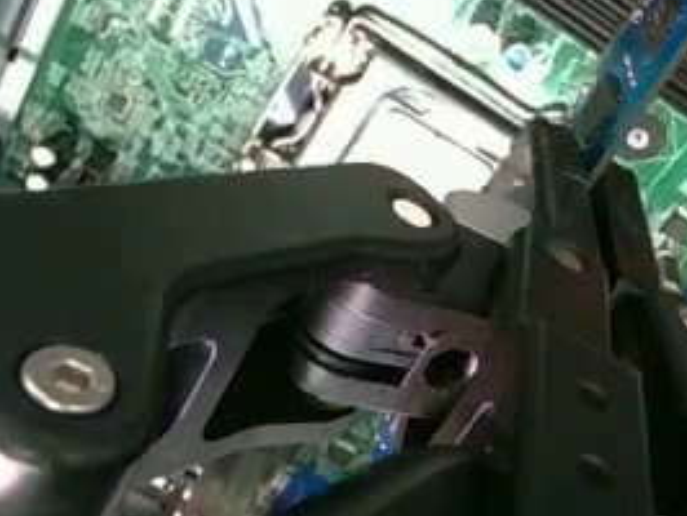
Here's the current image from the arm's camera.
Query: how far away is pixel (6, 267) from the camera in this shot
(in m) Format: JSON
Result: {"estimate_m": 0.084}
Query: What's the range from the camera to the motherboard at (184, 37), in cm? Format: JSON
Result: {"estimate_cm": 24.0}
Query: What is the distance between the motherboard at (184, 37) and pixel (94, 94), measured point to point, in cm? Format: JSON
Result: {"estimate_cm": 2.9}
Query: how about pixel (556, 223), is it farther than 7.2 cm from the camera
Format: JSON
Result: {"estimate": true}
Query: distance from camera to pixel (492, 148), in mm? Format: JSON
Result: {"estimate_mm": 233}
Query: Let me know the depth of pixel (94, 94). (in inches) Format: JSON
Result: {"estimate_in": 10.0}
